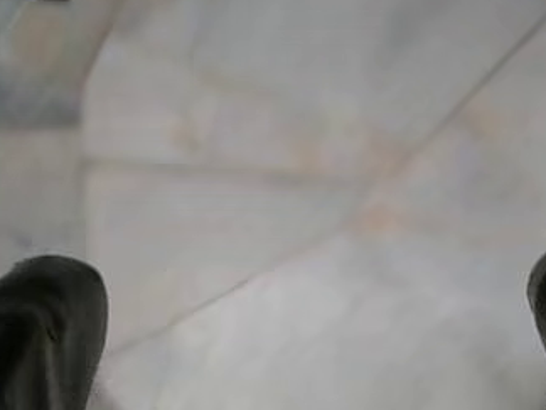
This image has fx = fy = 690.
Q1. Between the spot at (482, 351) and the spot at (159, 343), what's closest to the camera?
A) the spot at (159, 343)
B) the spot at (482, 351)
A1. B

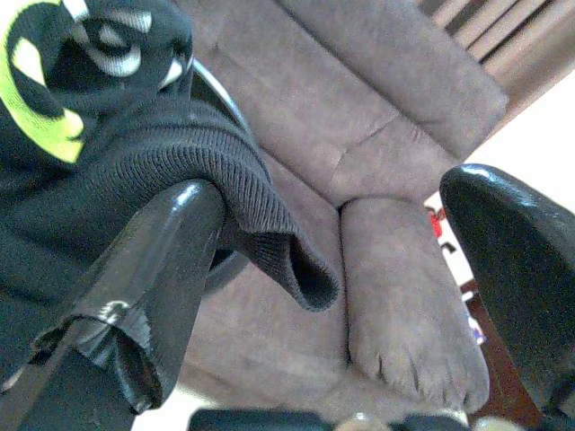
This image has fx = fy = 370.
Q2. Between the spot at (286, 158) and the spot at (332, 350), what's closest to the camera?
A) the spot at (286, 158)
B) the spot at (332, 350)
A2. B

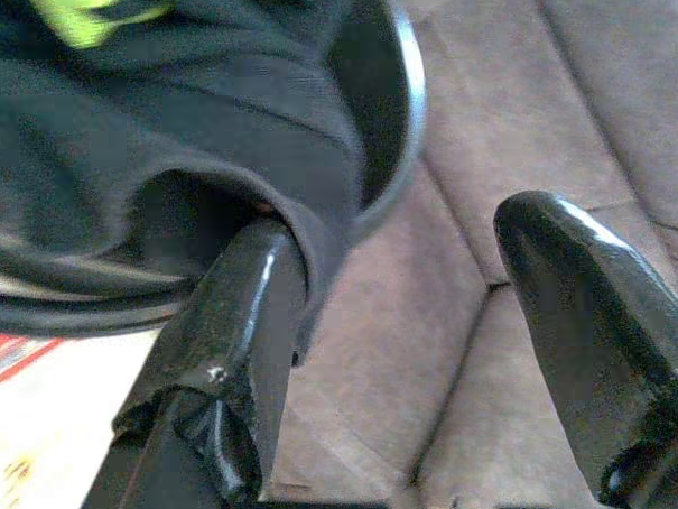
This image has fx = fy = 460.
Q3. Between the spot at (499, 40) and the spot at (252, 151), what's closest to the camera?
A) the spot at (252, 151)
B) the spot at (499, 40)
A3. A

